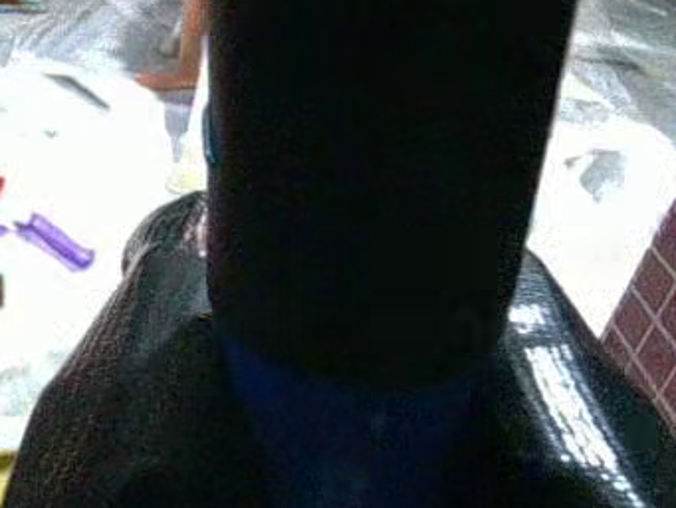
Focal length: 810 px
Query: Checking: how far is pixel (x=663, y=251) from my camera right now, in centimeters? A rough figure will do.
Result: 77
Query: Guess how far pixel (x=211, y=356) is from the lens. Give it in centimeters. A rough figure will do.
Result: 6
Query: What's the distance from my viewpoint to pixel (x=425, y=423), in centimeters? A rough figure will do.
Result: 6
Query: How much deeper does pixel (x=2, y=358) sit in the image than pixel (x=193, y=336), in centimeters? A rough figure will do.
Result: 101
